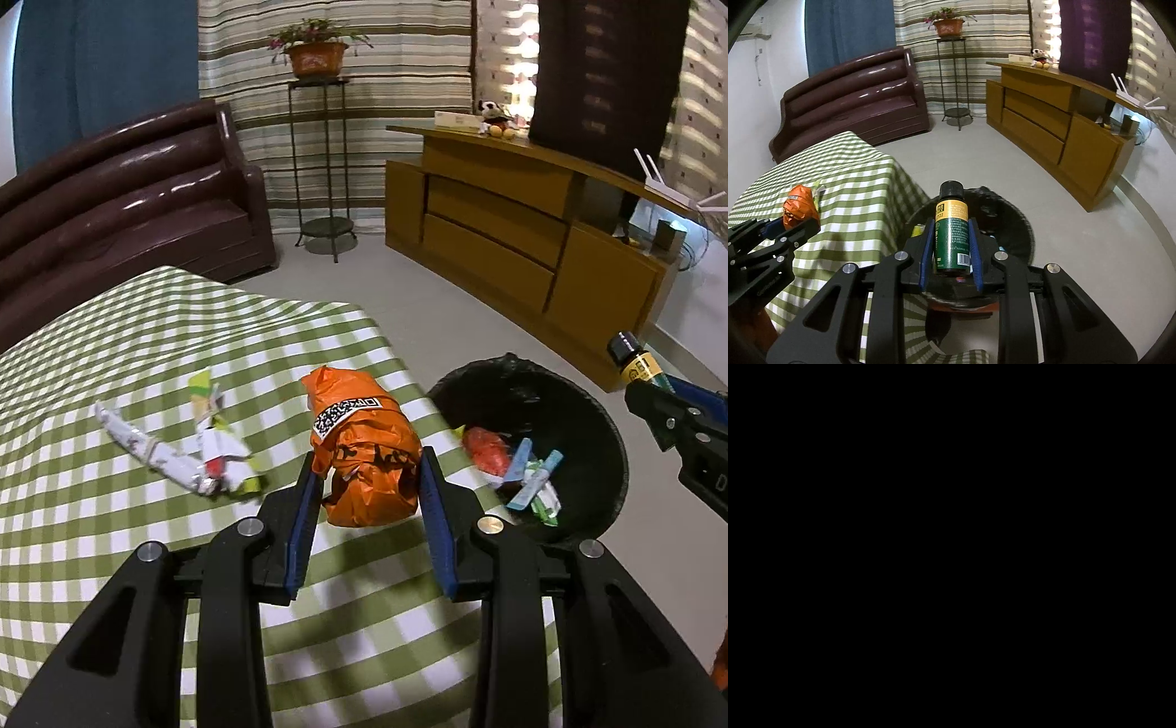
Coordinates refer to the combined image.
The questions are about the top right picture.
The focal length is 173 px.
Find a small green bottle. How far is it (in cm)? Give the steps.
Pixel: (952, 235)
Opposite edges: (935, 228), (969, 227)
Apparent size = √((969 - 935)² + (228 - 227)²) = 34 px
Actual size ≈ 2.1 cm
Depth = focal length × actual size / apparent size = 173 × 2.1 / 34 = 10.7 cm
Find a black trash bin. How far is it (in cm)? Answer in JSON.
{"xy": [1008, 221], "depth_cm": 30.5}
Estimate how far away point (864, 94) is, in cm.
157.4
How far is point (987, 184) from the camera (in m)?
1.072
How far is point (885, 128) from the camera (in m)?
1.505
